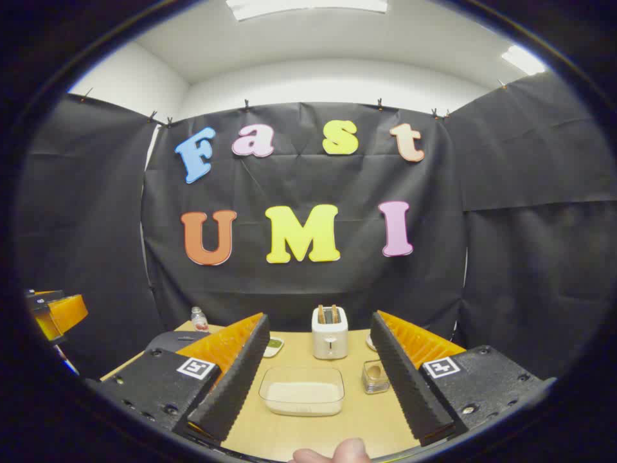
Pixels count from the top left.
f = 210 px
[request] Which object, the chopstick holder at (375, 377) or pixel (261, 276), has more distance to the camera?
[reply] Pixel (261, 276)
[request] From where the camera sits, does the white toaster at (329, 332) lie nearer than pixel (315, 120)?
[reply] Yes
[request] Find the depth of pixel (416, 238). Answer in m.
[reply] 1.001 m
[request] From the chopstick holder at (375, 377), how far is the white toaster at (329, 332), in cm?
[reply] 24.1 cm
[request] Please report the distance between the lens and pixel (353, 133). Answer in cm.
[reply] 106.7 cm
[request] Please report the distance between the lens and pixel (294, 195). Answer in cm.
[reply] 104.2 cm
